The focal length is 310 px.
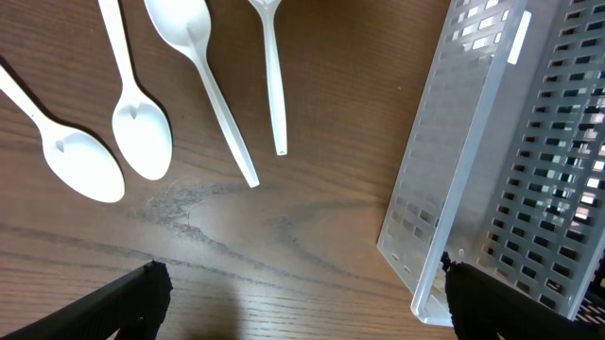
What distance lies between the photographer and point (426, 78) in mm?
260

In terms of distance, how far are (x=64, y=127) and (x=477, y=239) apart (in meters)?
0.360

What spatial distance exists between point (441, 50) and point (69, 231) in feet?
1.050

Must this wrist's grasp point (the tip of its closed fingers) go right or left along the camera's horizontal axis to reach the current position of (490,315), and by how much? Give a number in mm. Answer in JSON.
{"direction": "right", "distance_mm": 46}

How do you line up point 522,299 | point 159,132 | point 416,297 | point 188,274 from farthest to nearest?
point 188,274, point 159,132, point 416,297, point 522,299

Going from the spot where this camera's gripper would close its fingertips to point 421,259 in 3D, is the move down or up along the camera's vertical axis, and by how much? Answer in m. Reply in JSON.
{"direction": "down", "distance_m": 0.025}

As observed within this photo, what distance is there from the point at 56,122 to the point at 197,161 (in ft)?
0.317

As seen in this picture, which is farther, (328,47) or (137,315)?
(328,47)

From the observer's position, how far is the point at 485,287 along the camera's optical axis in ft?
0.246

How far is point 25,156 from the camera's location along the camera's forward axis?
0.690ft

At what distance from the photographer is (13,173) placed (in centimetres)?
21.1

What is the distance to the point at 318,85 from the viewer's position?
242 millimetres

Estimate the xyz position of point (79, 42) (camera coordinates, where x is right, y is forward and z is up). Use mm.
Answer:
(-151, 205, 86)

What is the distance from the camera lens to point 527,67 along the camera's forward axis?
274 mm

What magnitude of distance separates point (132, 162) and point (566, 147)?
1.091 feet

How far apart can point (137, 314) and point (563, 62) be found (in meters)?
0.342

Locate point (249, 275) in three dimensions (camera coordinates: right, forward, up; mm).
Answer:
(-47, 261, -90)

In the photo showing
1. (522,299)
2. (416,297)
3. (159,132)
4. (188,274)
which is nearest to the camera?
(522,299)

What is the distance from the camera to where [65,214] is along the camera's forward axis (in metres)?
0.223

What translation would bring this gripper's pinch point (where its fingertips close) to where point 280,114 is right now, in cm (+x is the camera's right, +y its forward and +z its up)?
(-1.8, 14.3, 7.7)

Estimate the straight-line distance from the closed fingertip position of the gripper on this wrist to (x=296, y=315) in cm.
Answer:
20.8

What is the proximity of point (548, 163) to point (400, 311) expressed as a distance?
0.611 feet

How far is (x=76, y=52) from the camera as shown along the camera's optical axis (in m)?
0.205

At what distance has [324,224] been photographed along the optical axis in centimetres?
26.6

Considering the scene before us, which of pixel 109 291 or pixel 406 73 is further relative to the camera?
pixel 406 73

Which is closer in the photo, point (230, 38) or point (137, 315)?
point (137, 315)

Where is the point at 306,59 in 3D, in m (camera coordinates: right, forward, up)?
(0.002, 0.237, 0.086)
